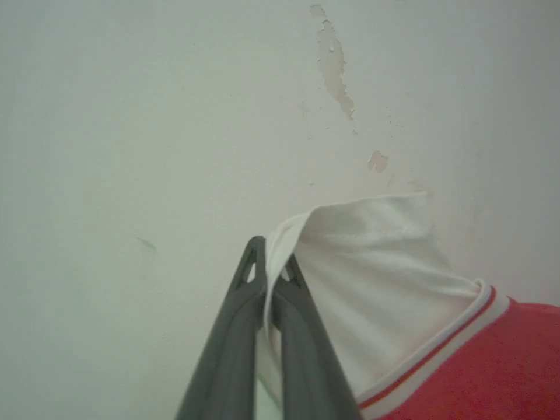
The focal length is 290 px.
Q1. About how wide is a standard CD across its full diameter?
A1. A standard CD is about 12 centimetres across.

Q2. Pick the farther one: the spot at pixel (548,178) or the spot at pixel (116,341).
A2. the spot at pixel (548,178)

Q3. Give me the range from the camera to the spot at pixel (21,83). Don't use digits.
A3. nineteen centimetres

Q4. whats closer to the camera the spot at pixel (462,175) or the pale wall at (81,145)
A4. the pale wall at (81,145)

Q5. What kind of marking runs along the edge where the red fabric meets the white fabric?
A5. Narrow red and white stripes run along that edge.

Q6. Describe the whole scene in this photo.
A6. A dark two-fingered gripper is holding a fold of white cloth. The cloth joins a red piece of fabric at the lower right. Behind them is a pale, plain surface with a few worn, beige patches.

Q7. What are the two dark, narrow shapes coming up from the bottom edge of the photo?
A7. They are the fingers of a gripper.

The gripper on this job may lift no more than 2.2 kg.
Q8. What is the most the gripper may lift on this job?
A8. It may lift at most 2.2 kg.

